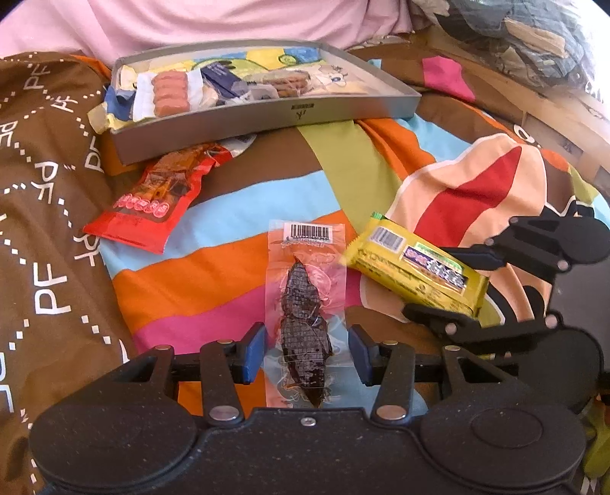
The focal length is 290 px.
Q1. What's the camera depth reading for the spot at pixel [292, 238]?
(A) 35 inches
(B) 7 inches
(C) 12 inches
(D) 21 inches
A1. (B) 7 inches

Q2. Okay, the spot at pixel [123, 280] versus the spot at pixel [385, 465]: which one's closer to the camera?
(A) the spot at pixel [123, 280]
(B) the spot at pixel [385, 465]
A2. (B) the spot at pixel [385, 465]

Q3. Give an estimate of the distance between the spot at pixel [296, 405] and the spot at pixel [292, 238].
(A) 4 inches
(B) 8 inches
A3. (A) 4 inches

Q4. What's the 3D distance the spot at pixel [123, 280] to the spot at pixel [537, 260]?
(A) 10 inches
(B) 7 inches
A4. (A) 10 inches

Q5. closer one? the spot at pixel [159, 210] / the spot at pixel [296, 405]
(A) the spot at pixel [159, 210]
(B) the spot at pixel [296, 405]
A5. (B) the spot at pixel [296, 405]

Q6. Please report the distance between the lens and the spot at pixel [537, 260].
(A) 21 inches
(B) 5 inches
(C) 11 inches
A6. (B) 5 inches

